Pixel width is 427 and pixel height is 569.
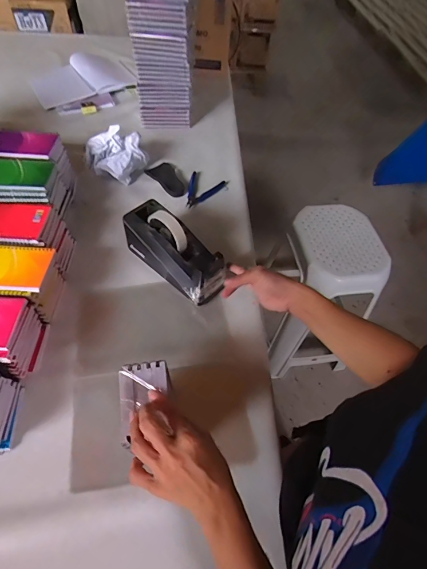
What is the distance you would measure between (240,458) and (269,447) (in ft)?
0.16

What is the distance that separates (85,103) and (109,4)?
971 millimetres

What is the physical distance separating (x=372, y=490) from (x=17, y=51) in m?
1.49

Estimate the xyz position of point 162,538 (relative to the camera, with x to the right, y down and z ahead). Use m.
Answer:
(-0.065, 0.322, 0.442)

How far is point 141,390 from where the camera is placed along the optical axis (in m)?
0.41

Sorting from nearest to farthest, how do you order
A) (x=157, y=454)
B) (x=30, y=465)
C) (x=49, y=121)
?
(x=157, y=454) → (x=30, y=465) → (x=49, y=121)

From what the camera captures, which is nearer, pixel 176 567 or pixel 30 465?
pixel 176 567

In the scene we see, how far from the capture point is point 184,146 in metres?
0.93

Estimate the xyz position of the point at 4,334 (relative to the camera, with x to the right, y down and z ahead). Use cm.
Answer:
(-29.0, 7.0, 48.6)

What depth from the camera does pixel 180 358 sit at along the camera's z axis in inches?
22.69

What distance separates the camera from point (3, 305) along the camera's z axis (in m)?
0.51

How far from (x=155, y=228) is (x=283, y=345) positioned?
0.83 meters

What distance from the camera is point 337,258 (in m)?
1.03

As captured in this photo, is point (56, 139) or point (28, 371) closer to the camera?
point (28, 371)

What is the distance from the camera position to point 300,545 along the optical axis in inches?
11.34

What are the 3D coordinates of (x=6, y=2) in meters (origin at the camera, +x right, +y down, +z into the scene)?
(-0.900, -1.223, 1.516)

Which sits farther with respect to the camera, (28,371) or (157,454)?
(28,371)

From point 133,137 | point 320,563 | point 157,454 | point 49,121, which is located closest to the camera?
point 320,563

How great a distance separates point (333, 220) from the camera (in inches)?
43.61

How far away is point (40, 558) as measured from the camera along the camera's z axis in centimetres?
42.0

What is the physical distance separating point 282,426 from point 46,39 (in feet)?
5.03

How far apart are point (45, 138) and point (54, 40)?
68.4 cm

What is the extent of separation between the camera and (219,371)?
563 millimetres
